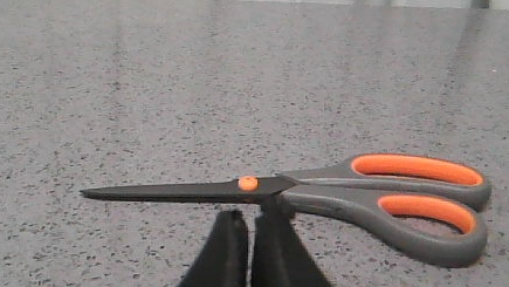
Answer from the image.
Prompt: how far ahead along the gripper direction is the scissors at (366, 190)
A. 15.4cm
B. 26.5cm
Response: A. 15.4cm

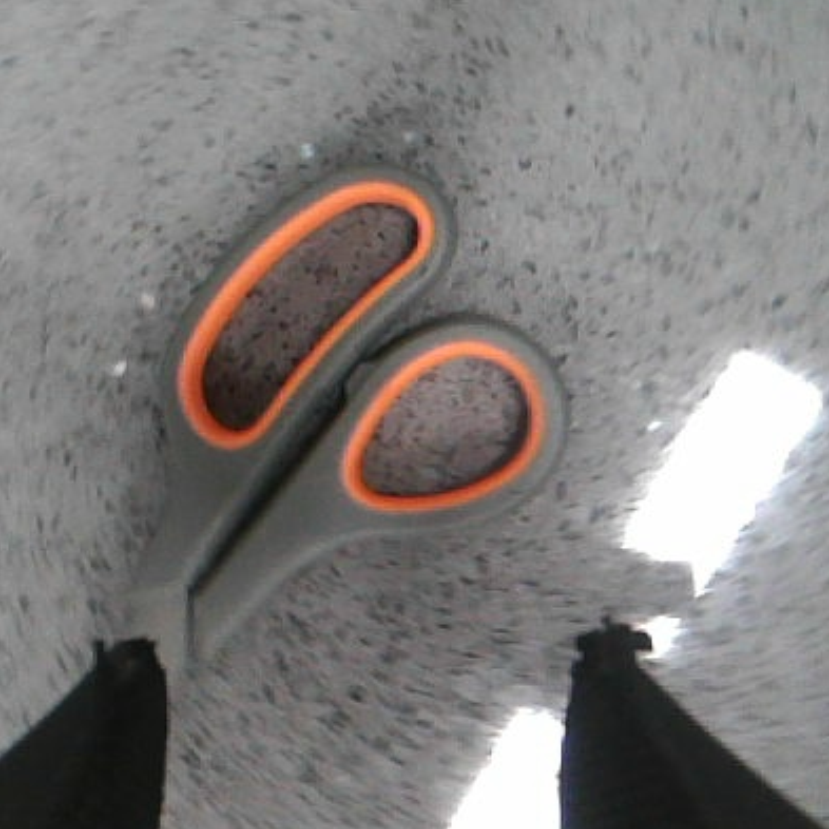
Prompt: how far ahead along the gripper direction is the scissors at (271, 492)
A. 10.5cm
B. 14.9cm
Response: A. 10.5cm

